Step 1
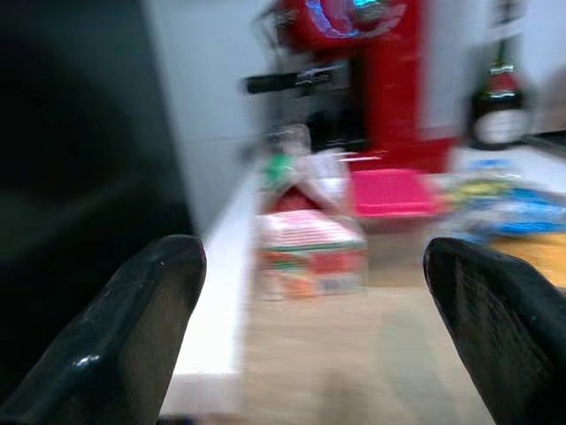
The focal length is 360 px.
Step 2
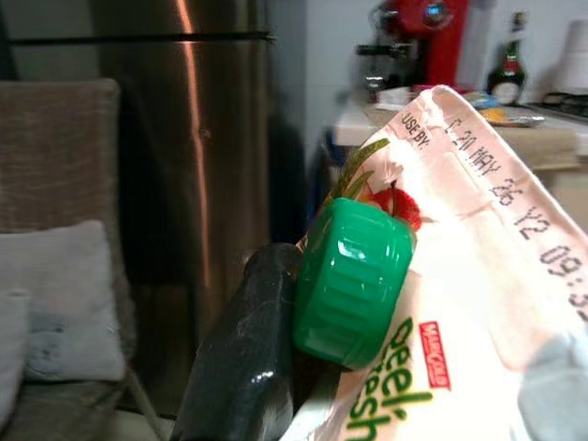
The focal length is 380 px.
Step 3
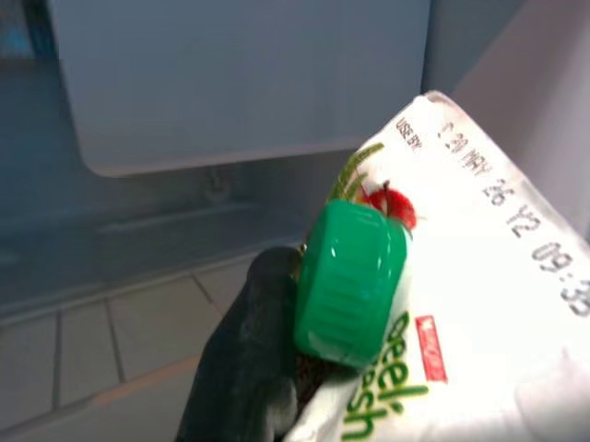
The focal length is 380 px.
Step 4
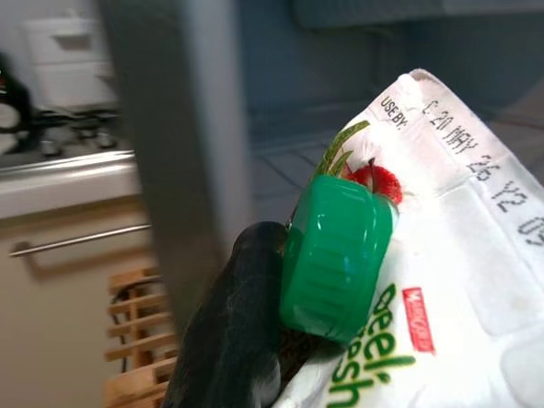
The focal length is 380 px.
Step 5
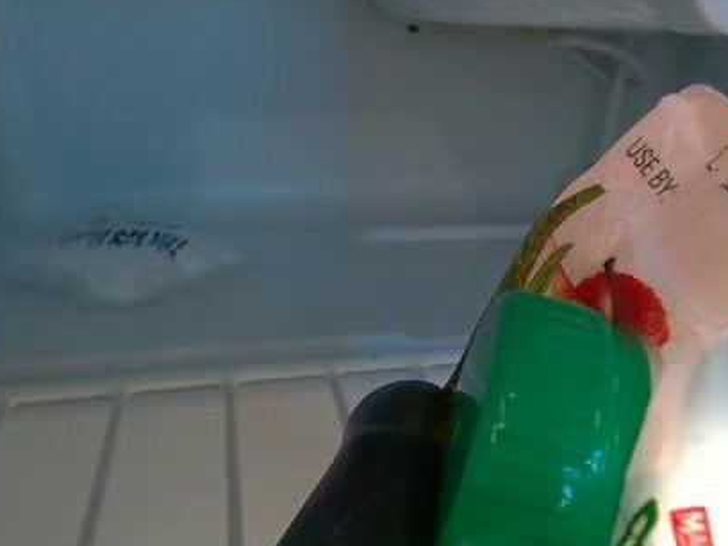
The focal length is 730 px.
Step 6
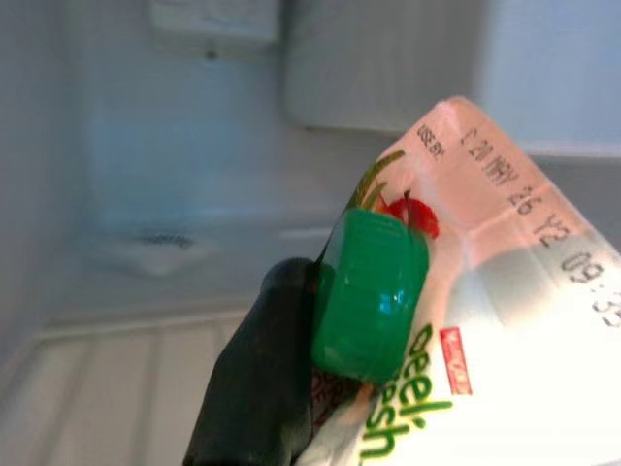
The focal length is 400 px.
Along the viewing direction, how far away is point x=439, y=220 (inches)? 2.6 inches.
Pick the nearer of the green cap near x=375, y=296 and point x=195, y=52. The green cap near x=375, y=296.
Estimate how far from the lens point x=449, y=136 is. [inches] 3.1 inches.
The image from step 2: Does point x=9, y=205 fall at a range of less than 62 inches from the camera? Yep.
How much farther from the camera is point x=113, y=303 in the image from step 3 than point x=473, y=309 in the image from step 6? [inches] 8.3 inches.
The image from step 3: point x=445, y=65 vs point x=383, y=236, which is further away Point x=445, y=65.
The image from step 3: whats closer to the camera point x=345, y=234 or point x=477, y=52 Point x=345, y=234.
